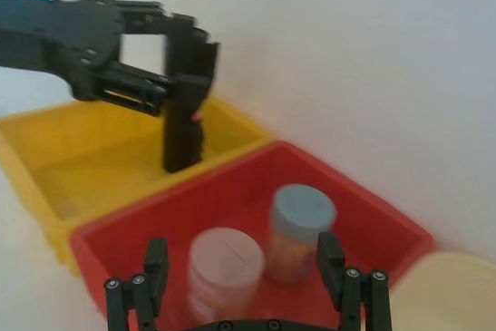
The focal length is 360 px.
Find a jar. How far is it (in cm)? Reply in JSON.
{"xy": [303, 212], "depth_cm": 28.6}
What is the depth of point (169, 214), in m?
0.312
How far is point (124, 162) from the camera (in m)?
0.439
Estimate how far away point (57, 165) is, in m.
0.417
